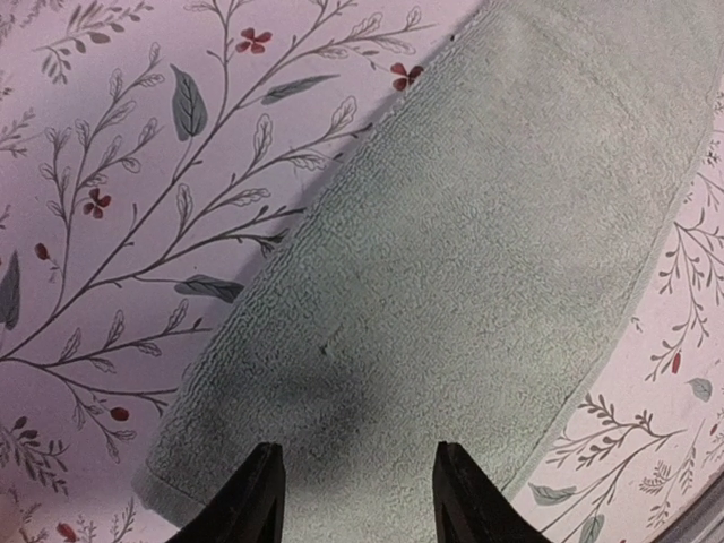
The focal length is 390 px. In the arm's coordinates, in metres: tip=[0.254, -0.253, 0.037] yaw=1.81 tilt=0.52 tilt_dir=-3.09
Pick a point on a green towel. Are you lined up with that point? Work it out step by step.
Green towel: pixel (450, 294)
Going straight down, the gripper lands at: (350, 423)
Error right in the image ≈ 0.035 m
Error up in the image ≈ 0.044 m
Image right, in the arm's axes = (cos(yaw), sin(yaw)) = (cos(1.81), sin(1.81)) = (-0.237, 0.972)
Image up, in the arm's axes = (-sin(yaw), cos(yaw)) = (-0.972, -0.237)
Move = error right × image right + error up × image up = 0.035 × (-0.237, 0.972) + 0.044 × (-0.972, -0.237) = (-0.051, 0.024) m
Goal = tip + move = (0.254, -0.253) + (-0.051, 0.024) = (0.203, -0.229) m
Distance to move = √((-0.051)² + 0.024²) = 0.056 m
Lined up (within 0.02 m)? 0.056 ≥ 0.02, so no
